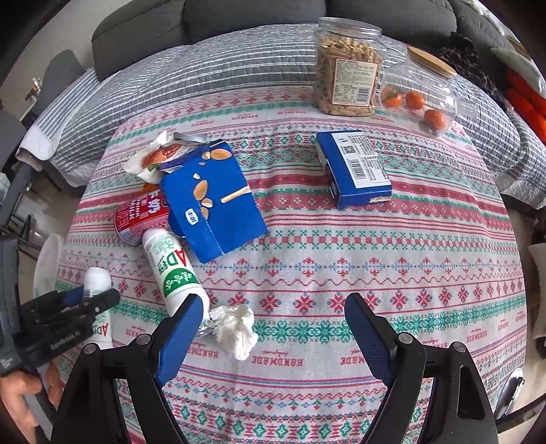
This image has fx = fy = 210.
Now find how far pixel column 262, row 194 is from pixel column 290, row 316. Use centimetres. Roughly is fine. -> approximately 12cm
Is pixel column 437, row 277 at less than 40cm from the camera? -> yes
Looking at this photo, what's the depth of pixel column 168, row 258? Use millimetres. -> approximately 162mm
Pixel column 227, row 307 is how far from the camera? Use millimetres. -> approximately 158mm
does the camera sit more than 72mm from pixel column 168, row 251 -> yes
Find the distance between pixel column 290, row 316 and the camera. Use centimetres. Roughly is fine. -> approximately 16cm
